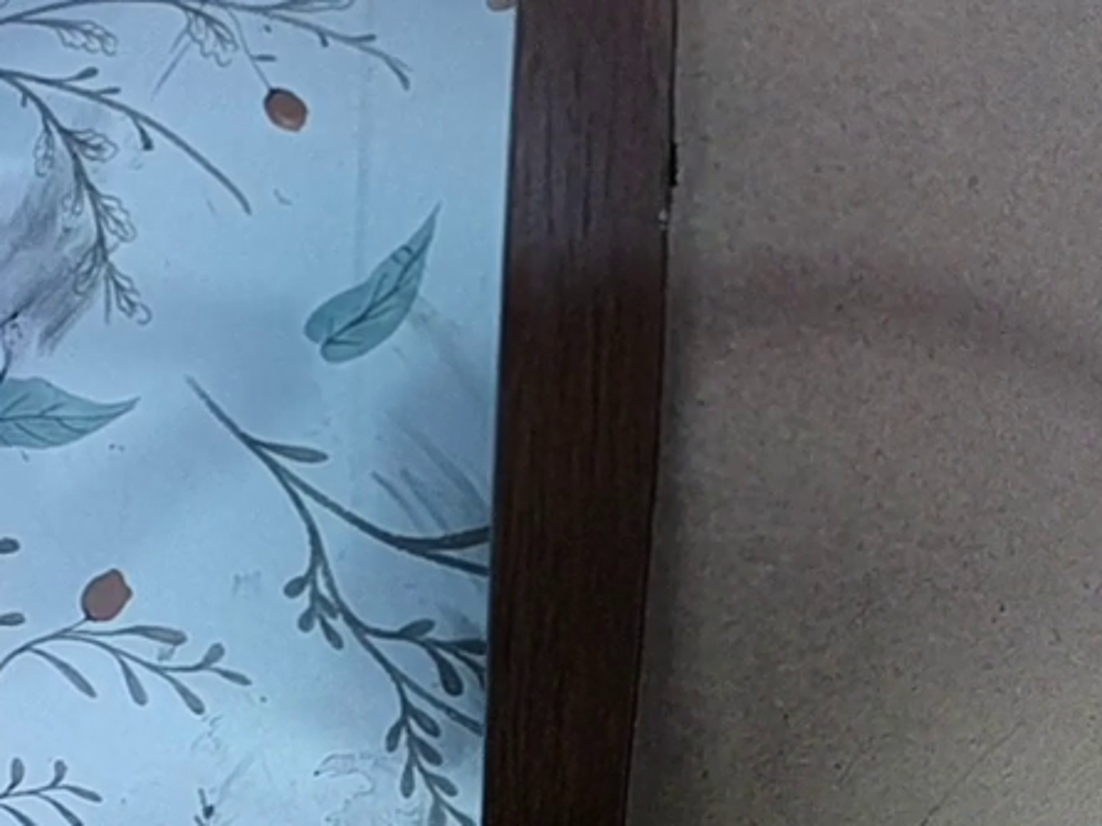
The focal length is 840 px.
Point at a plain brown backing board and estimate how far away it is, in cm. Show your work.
Pixel: (594, 33)
Opposite edges: (496, 485), (652, 492)
Size in the image = sqrt((652 - 496)^2 + (492 - 485)^2) = 156 px
True size: about 1.5 cm
Distance from the camera = focal length * true size / size in the image = 840 * 1.5 / 156 = 8.1 cm
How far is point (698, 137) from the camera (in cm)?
11.0
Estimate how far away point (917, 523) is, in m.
0.117
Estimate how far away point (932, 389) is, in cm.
11.4
